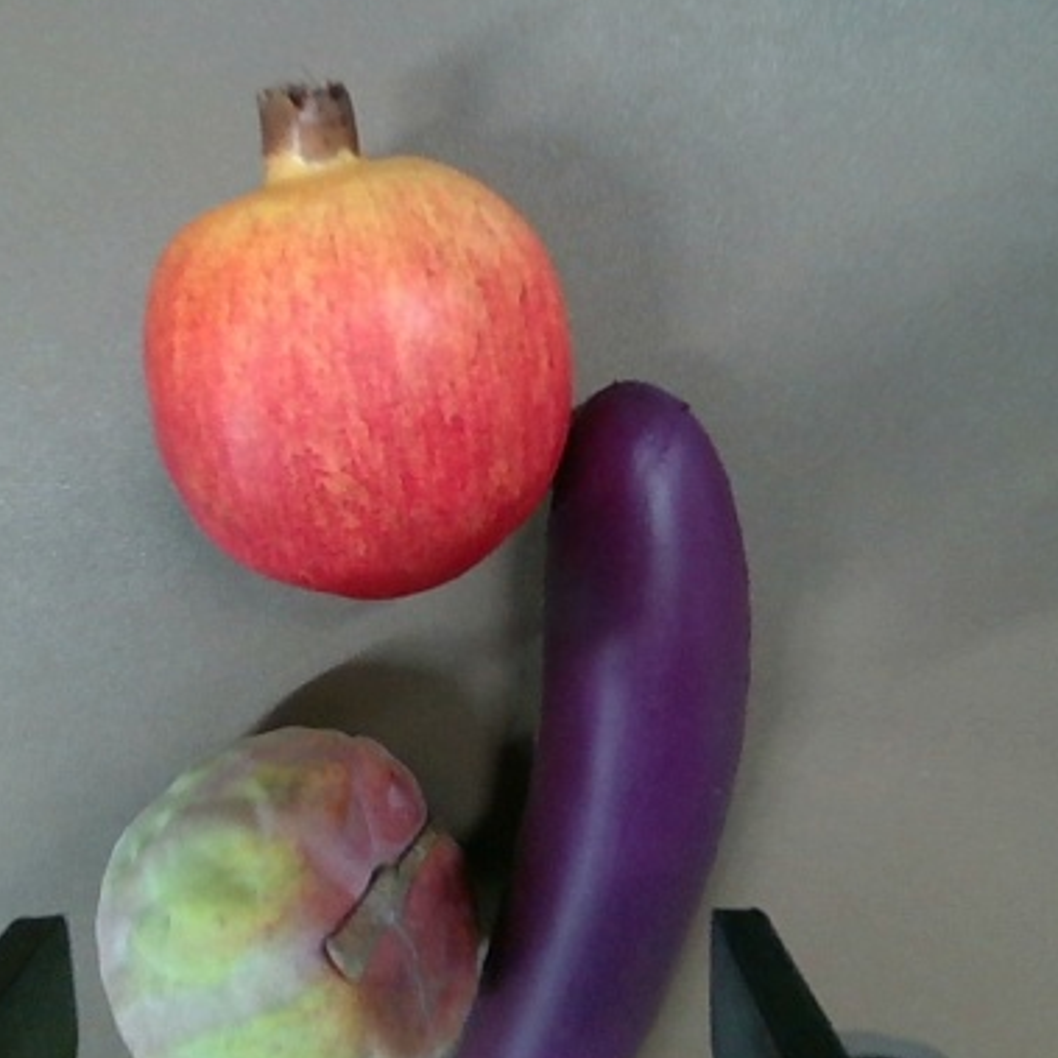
the pomegranate grasp width - 2.8 inches
depth to the pomegranate - 6.0 inches
depth of the eggplant - 7.8 inches
